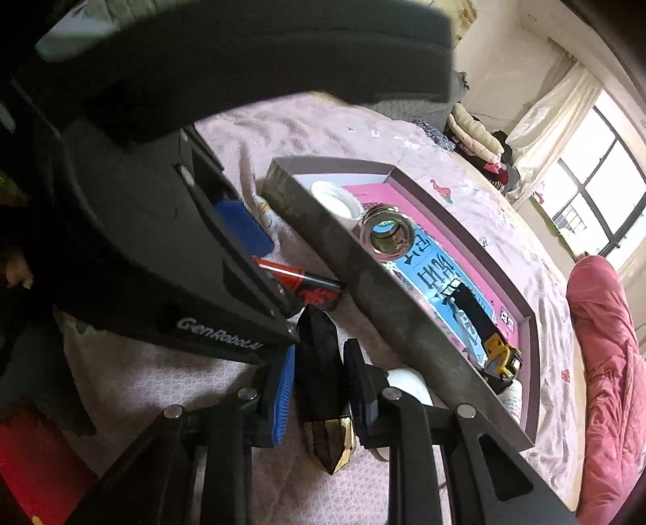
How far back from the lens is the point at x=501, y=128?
1689 millimeters from the camera.
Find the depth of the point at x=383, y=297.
146 millimeters, roughly.
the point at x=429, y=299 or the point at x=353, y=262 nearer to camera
It's the point at x=353, y=262.
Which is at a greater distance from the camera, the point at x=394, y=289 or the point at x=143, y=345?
That would be the point at x=394, y=289.
